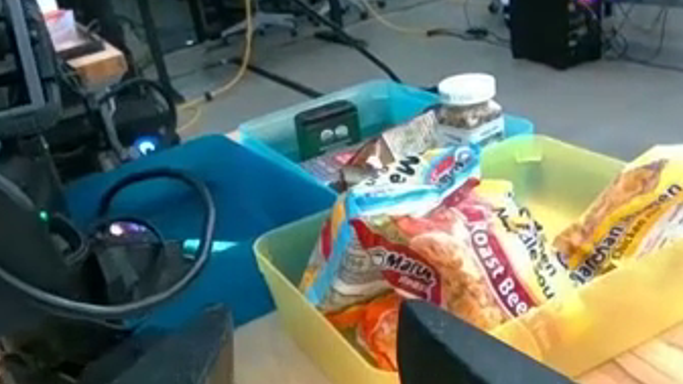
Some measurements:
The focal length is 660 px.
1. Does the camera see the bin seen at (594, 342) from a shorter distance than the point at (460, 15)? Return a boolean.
True
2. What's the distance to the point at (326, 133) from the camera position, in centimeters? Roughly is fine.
Close to 64 centimeters.
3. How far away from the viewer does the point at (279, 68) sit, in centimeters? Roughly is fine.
About 414 centimeters from the camera.
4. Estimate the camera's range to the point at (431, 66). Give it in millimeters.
Maybe 3869 millimeters.
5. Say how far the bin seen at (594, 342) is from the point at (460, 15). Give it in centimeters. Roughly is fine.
About 448 centimeters.
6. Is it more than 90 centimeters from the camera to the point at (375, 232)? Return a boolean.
False
